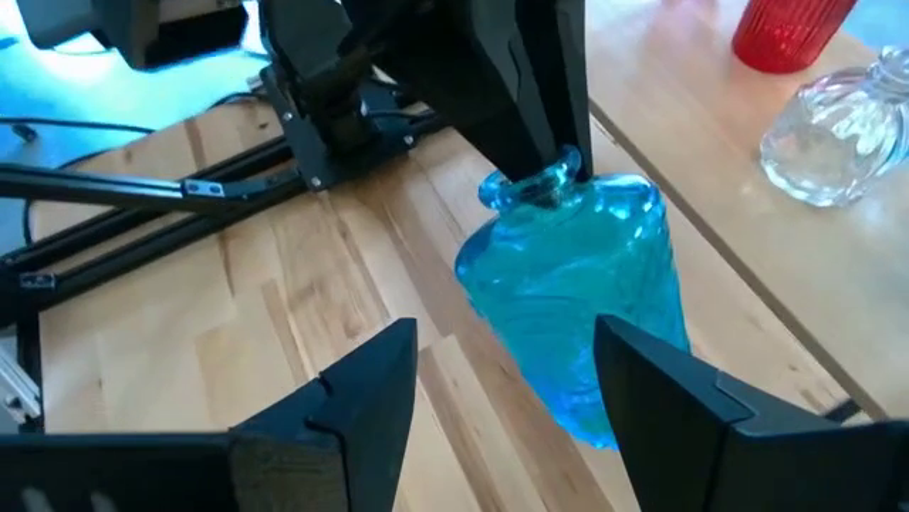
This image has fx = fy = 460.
(1) Suppose the blue vase at (565,260) stays put and the ribbed red vase at (787,27) gets nudged away from it. Seen from the camera, does the ribbed red vase at (787,27) slide left or right?
Solution: right
(2) Nudging the ribbed red vase at (787,27) sideways with fingers on its right side in the camera's view: toward the gripper or away from the gripper?
Solution: toward the gripper
(3) If a horizontal line swept up the image from its bottom edge, which would it touch first, the blue vase at (565,260) or the ribbed red vase at (787,27)?
Solution: the blue vase
